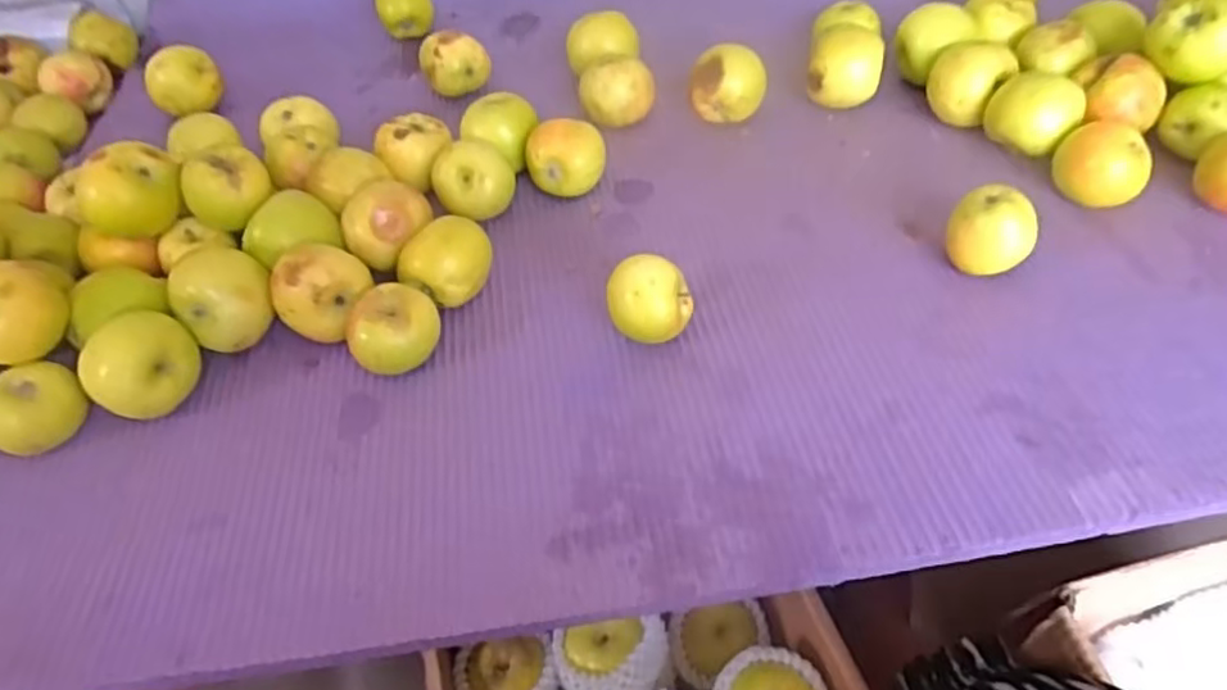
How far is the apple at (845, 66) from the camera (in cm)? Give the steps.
Edge pixels: (845, 23), (845, 109)
Actual size ≈ 7.1 cm
Size in the image = 109 − 23 = 86 px
Focal length ≈ 810 px
Distance = focal length × actual size ÷ size in the image = 810 × 7.1 ÷ 86 = 66.9 cm
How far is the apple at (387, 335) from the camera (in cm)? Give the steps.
Edge pixels: (345, 329), (441, 329)
Actual size ≈ 6.1 cm
Size in the image = 441 − 345 = 96 px
Distance = focal length × actual size ÷ size in the image = 810 × 6.1 ÷ 96 = 51.5 cm
